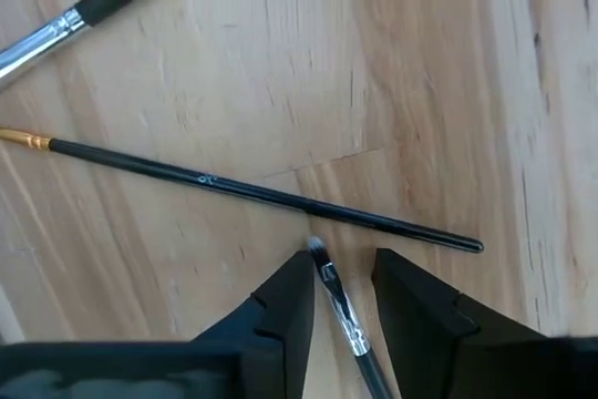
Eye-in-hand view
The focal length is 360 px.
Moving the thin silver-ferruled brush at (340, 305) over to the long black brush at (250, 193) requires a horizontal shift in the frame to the left.
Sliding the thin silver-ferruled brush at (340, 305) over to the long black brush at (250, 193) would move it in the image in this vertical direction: up.
